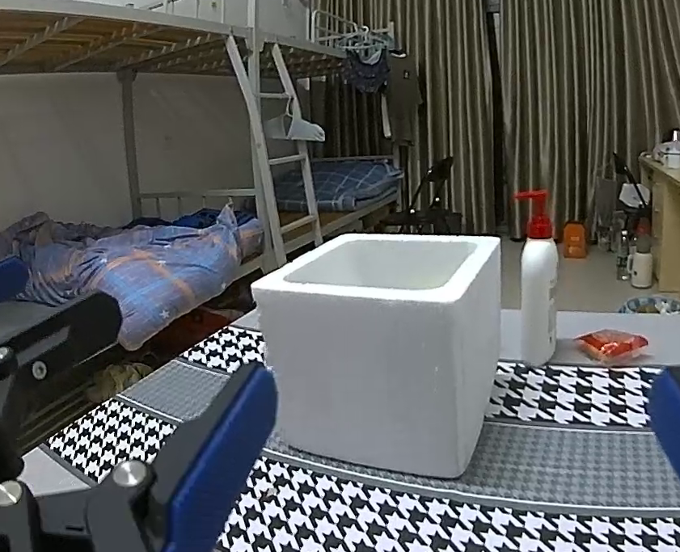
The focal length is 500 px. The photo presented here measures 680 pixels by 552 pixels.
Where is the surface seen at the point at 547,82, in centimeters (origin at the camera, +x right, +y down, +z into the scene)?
(155.8, -150.4, 336.7)

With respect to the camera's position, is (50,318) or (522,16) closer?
(50,318)

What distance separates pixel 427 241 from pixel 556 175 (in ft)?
11.627

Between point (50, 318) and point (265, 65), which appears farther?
point (265, 65)

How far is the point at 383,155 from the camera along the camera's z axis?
4160 millimetres

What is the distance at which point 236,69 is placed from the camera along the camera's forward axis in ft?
6.427

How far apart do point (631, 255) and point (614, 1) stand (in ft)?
6.806

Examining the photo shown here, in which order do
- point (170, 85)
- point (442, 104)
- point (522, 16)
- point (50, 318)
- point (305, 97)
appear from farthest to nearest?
point (305, 97) → point (442, 104) → point (522, 16) → point (170, 85) → point (50, 318)

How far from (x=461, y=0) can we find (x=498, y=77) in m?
0.725

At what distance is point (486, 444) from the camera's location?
0.409 metres

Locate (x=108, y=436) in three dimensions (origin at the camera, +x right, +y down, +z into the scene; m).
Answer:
(-0.255, 0.170, 0.471)

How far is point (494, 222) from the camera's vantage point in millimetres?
3979

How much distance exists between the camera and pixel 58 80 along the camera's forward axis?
2.166 metres

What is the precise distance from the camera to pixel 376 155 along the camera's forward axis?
13.670 ft

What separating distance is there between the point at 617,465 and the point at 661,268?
256.3 centimetres

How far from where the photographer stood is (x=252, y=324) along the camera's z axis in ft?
2.445

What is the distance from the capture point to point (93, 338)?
0.482 ft

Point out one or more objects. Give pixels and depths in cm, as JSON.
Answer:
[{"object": "small red-orange packet", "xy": [611, 344], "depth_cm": 49.4}]
